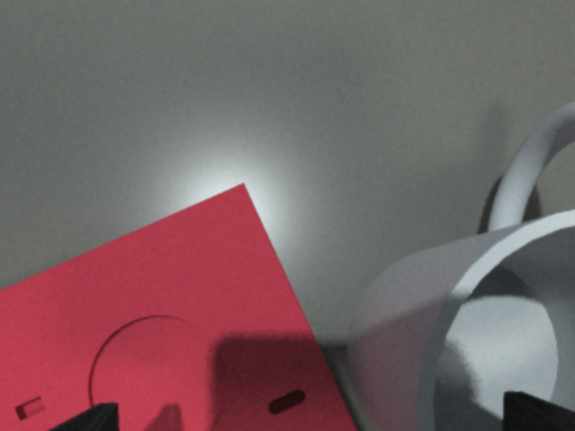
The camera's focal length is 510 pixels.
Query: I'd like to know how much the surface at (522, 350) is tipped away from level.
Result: 0°
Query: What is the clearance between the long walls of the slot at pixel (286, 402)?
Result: 0.2 in
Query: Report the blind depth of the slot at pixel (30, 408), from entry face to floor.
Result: 0.2 in
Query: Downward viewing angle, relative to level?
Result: 81°
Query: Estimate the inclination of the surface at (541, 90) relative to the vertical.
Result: 90°
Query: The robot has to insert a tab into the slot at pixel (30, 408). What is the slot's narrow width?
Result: 0.2 in
